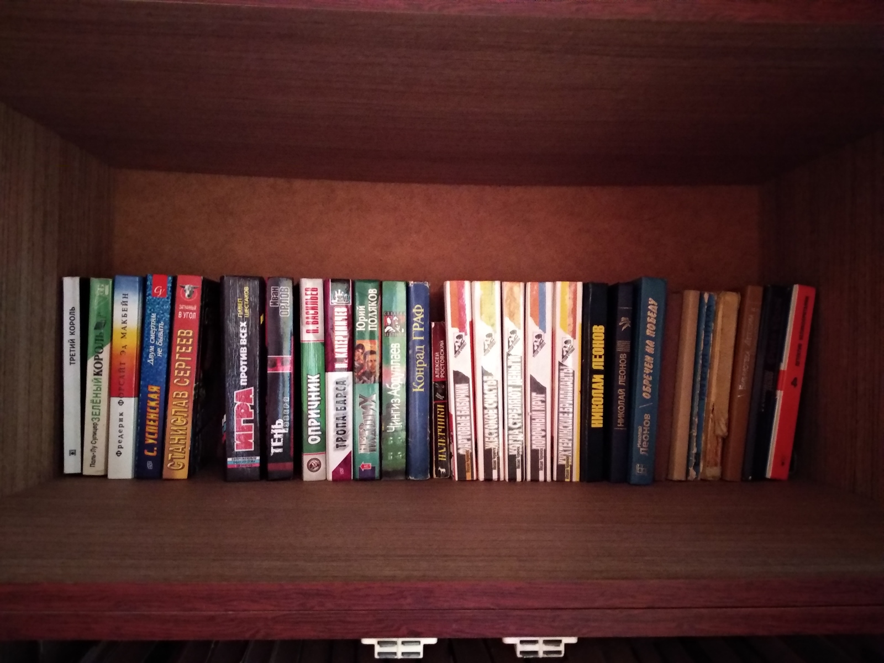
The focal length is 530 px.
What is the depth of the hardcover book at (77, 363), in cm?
76.7
